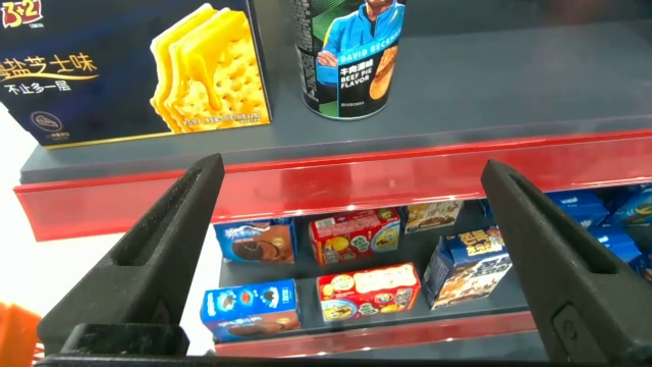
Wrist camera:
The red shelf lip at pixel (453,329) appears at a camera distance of 0.523 m.
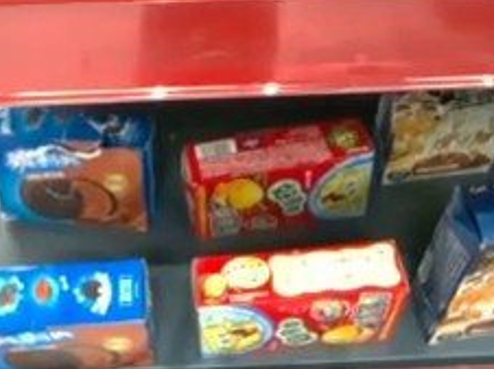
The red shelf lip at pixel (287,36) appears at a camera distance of 0.240 m.
